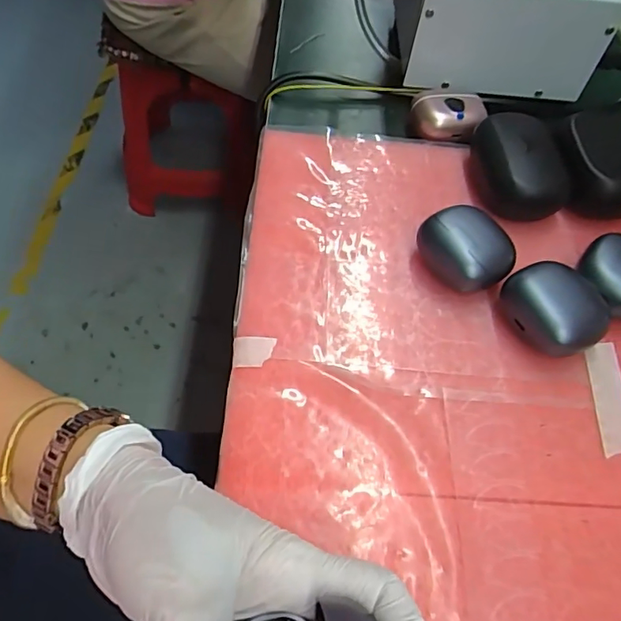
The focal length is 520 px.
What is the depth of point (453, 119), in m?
0.405
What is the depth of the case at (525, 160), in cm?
36.6
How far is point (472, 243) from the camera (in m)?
0.306
